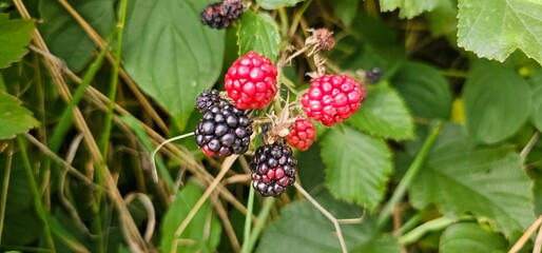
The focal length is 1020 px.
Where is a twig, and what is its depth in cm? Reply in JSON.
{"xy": [204, 198], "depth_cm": 36.2}
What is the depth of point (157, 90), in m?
0.353
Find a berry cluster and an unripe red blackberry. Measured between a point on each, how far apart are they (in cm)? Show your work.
Berry cluster: pixel (259, 95), depth ≈ 29.7 cm
Unripe red blackberry: pixel (332, 98), depth ≈ 30.1 cm
Difference in the image plane ≈ 2.1 cm
Depth difference = 30.1 - 29.7 = 0.4 cm
Total distance = √(difference in the image plane² + depth difference²) = √(2.1² + 0.4²) = 2.1 cm
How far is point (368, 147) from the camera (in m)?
0.376
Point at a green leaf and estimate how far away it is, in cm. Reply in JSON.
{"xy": [475, 181], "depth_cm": 38.5}
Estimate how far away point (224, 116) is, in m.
0.296
